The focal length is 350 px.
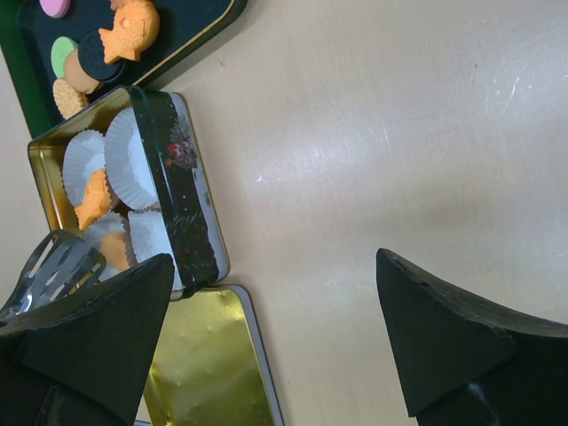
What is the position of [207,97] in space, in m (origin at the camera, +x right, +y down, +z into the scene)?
(-0.065, -0.098, 0.291)

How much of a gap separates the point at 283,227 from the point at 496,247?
0.14 meters

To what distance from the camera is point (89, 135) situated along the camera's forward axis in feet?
1.11

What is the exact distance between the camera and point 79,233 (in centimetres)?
36.5

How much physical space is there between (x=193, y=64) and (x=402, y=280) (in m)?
0.26

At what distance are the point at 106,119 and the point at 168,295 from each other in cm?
24.5

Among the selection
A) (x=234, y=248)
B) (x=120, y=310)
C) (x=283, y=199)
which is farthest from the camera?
(x=234, y=248)

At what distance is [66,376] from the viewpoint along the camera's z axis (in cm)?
7.7

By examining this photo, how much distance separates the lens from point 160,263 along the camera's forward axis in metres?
0.14

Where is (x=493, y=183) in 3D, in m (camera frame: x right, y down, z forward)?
(0.122, -0.019, 0.204)

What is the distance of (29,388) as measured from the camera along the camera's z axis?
6.7 cm

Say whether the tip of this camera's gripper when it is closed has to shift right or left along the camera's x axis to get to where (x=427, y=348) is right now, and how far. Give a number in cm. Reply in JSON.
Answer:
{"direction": "right", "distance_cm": 4.4}

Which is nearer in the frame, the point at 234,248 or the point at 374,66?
the point at 374,66

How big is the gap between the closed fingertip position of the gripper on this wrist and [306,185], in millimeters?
121

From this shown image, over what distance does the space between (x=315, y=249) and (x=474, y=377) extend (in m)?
0.20

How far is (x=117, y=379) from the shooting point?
0.330ft

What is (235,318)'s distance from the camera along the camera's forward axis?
0.31 meters

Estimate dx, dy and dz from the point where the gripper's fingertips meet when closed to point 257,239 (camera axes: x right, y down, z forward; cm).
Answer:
(-1.8, 0.0, 14.1)

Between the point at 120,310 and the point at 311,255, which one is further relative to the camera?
the point at 311,255

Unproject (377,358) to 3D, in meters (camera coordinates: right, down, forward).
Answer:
(0.068, 0.105, 0.257)

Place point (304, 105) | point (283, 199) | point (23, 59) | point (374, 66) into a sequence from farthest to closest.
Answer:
point (23, 59) > point (283, 199) > point (304, 105) > point (374, 66)

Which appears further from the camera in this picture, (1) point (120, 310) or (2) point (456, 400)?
(1) point (120, 310)

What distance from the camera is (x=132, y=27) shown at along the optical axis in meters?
0.29

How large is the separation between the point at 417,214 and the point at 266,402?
217mm

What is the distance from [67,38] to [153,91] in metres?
0.16

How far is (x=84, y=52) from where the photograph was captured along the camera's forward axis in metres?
0.32

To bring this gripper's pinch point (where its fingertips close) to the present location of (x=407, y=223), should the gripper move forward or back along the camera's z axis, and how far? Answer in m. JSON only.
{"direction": "forward", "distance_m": 0.082}
